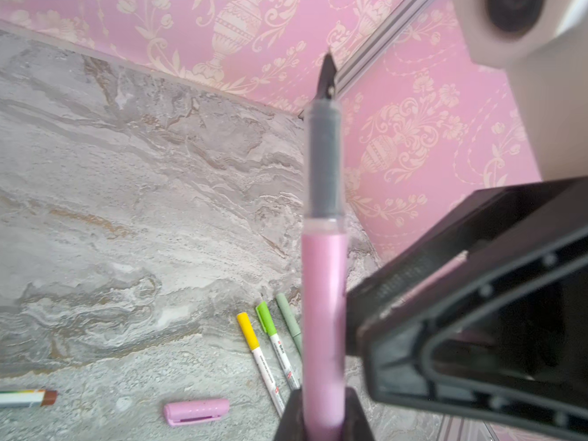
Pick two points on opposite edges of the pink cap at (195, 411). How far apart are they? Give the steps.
True size ~ 5.8 cm
Endpoints: (164, 415), (229, 407)
Size in the image = sqrt((229 - 164)**2 + (415 - 407)**2) = 65 px
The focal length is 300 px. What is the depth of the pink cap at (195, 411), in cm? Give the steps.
Distance = focal length * true size / size in the image = 300 * 5.8 / 65 = 26.8 cm
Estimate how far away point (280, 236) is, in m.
0.49
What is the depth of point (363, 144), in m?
0.78
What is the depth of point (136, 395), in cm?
25.2
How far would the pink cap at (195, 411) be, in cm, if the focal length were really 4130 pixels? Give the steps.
Distance = focal length * true size / size in the image = 4130 * 5.8 / 65 = 368.5 cm
